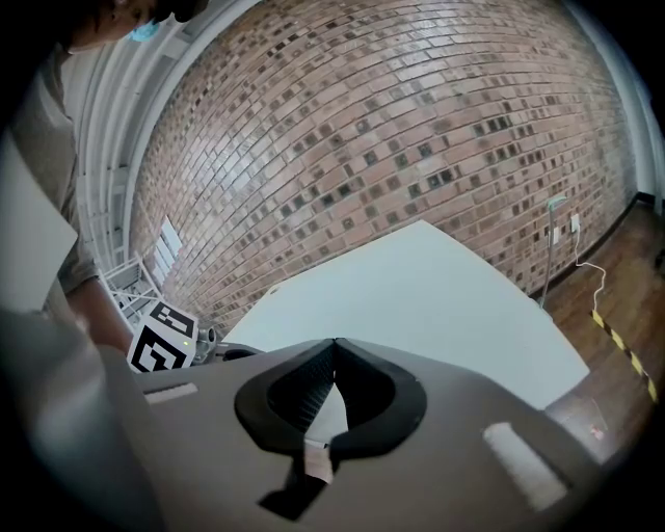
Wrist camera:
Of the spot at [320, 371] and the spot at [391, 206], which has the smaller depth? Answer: the spot at [320, 371]
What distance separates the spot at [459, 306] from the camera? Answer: roughly 17 cm
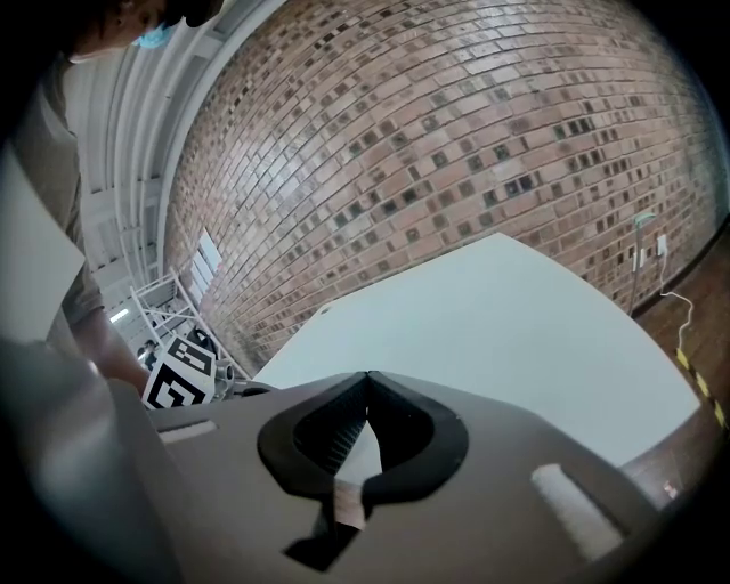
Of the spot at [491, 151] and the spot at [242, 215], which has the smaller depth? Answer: the spot at [491, 151]
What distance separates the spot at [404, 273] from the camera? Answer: roughly 61 cm
